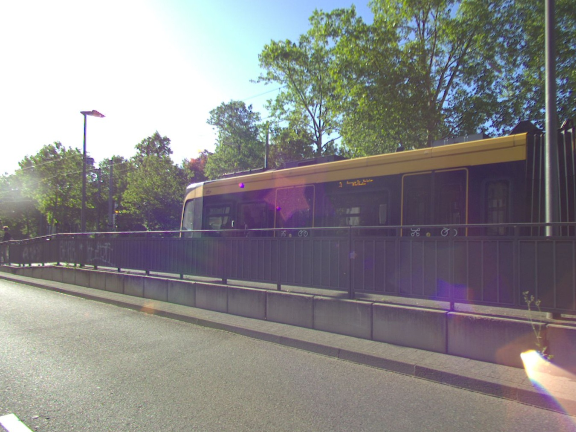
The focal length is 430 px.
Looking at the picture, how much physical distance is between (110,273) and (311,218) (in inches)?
202

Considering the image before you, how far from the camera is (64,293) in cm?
1123

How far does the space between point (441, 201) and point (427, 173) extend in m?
1.90

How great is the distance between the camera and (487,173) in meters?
8.03

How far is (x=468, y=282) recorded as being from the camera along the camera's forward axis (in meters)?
4.52

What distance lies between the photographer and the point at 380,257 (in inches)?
211

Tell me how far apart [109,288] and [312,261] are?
21.2 feet

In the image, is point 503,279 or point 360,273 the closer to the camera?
point 503,279

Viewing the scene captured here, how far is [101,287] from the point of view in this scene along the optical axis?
430 inches

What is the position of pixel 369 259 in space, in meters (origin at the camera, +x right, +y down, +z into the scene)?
(1.06, 0.55, 5.46)

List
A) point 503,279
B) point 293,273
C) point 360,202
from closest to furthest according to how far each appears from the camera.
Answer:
1. point 503,279
2. point 293,273
3. point 360,202

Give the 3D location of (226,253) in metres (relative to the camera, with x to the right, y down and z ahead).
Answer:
(-1.07, 0.66, 7.59)

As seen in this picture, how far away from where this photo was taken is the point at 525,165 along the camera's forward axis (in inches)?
301

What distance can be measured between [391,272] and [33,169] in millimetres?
52282

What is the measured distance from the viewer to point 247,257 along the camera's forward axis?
7.18m

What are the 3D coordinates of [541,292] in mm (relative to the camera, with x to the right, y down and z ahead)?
(2466, 726, 3972)

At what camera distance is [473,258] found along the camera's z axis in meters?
4.48

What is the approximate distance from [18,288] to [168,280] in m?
6.79

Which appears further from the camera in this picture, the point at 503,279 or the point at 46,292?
the point at 46,292

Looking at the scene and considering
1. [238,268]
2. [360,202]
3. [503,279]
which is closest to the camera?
[503,279]

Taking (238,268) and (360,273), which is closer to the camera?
(360,273)

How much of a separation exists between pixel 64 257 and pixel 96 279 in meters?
2.79

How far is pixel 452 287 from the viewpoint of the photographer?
466 cm
